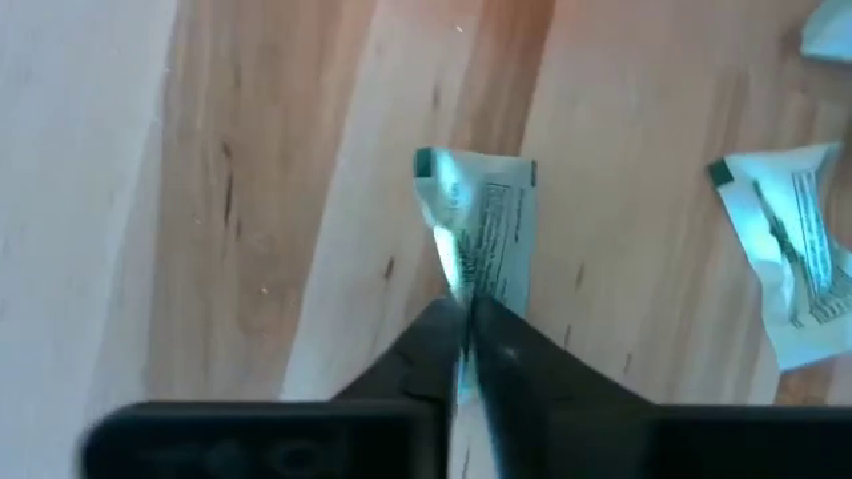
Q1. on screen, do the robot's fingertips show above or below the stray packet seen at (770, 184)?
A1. below

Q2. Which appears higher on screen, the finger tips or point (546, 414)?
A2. the finger tips

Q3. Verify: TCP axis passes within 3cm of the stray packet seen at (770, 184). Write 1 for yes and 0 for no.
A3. 0

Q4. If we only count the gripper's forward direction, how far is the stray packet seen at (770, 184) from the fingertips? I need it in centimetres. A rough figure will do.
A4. 1cm

